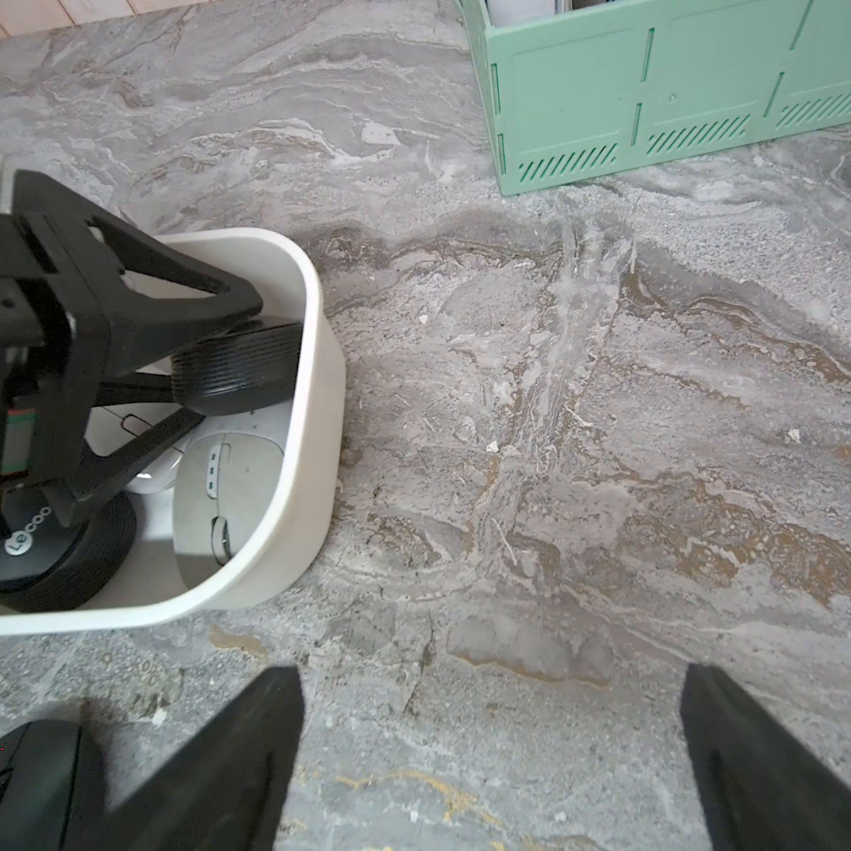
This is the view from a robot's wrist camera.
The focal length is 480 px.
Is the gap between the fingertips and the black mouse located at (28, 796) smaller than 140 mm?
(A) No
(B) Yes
A
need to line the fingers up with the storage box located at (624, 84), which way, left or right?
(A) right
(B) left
A
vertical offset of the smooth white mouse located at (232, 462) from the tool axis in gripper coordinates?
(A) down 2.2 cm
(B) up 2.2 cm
A
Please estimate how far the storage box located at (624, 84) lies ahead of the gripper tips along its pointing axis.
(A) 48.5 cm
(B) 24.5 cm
B
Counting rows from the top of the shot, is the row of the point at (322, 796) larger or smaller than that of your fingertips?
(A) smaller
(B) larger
B
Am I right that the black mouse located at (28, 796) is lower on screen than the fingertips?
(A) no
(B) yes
B
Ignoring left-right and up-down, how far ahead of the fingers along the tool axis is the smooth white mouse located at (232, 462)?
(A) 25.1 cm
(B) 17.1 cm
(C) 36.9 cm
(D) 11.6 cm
D
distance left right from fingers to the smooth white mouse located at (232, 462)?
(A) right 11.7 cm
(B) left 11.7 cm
B
